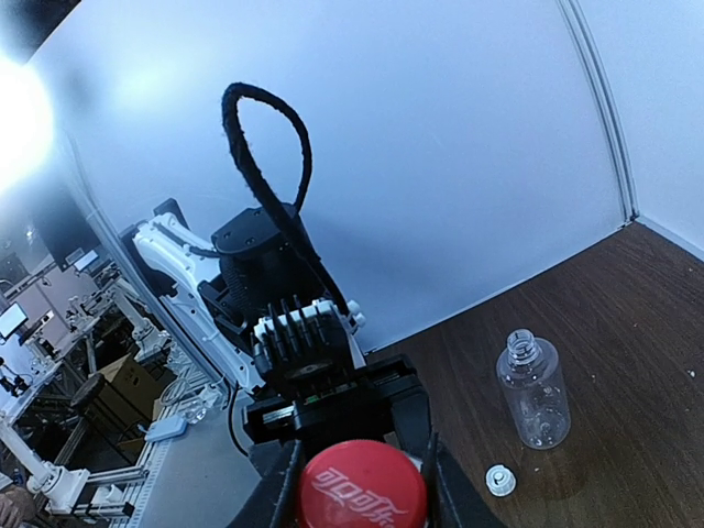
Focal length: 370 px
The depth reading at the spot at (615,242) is 60.6 centimeters.
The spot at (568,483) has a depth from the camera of 32.4 centimeters.
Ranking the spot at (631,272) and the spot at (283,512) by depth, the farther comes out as the spot at (631,272).
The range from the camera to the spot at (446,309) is 74.8 centimeters.
